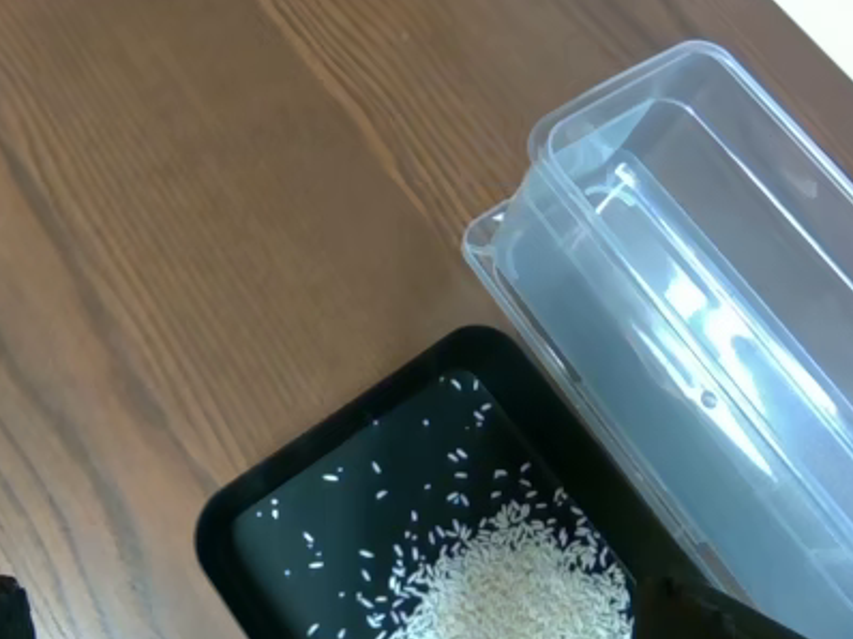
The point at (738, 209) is 0.051 m above the table.
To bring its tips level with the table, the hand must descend 0.250 m.
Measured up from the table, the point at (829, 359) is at 0.026 m.
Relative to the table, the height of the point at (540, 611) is 0.000 m.
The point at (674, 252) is 0.000 m above the table.
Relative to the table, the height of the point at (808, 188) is 0.086 m.
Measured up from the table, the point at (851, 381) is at 0.028 m.
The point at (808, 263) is 0.058 m above the table.
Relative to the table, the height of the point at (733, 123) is 0.083 m.
